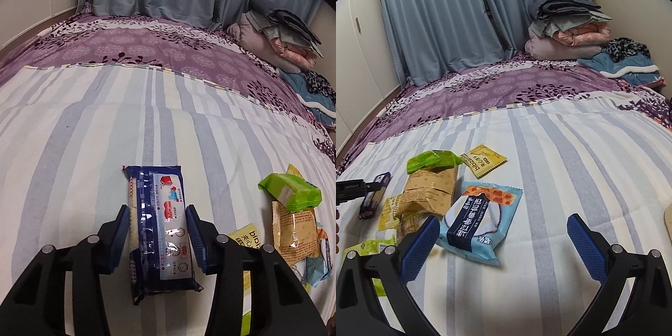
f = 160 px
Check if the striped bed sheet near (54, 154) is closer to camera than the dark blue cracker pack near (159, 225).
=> No.
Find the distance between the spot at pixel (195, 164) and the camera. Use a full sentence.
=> The spot at pixel (195, 164) lies at roughly 18 centimetres from the camera.
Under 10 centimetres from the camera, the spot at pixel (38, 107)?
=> No.
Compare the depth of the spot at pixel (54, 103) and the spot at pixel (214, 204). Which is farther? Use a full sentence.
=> Of the two, the spot at pixel (54, 103) and the spot at pixel (214, 204), the farther is the spot at pixel (54, 103).
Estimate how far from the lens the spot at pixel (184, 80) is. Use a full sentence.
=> The spot at pixel (184, 80) appears at a camera distance of 37 centimetres.
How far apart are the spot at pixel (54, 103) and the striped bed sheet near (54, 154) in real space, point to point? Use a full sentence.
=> The actual distance between the spot at pixel (54, 103) and the striped bed sheet near (54, 154) is close to 16 centimetres.
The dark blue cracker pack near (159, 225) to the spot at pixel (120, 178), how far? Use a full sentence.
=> The distance separating the dark blue cracker pack near (159, 225) and the spot at pixel (120, 178) is roughly 7 centimetres.
